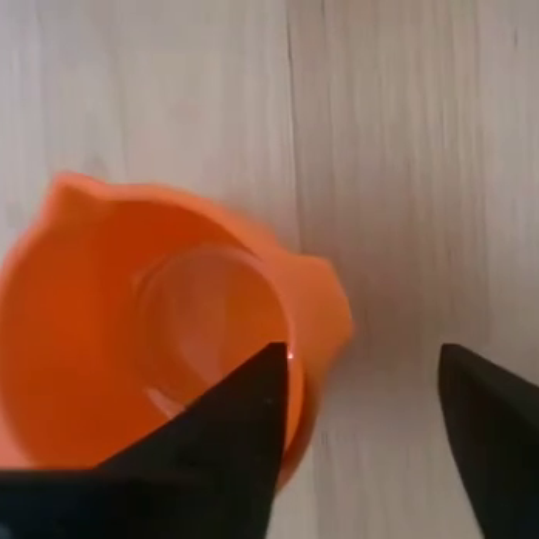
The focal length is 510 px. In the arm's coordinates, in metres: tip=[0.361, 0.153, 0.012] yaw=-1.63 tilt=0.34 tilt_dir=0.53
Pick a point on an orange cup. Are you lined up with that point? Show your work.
Orange cup: pixel (147, 288)
Where the gripper would land: (379, 344)
Offset right in the picture: about -0.061 m
Offset up in the picture: about 0.013 m
Picture right, in the arm's axes = (cos(yaw), sin(yaw)) = (cos(-1.63), sin(-1.63)) = (-0.059, -0.998)
Picture up, in the arm's axes = (-sin(yaw), cos(yaw)) = (0.998, -0.059)
Move = offset right * picture right + offset up * picture up = -0.061 * (-0.059, -0.998) + 0.013 * (0.998, -0.059) = (0.017, 0.060) m
Goal = tip + move = (0.361, 0.153) + (0.017, 0.060) = (0.378, 0.213) m
Length of the move = sqrt(0.017^2 + 0.060^2) = 0.062 m
Lined up (within 0.02 m)? 0.062 >= 0.02, so no
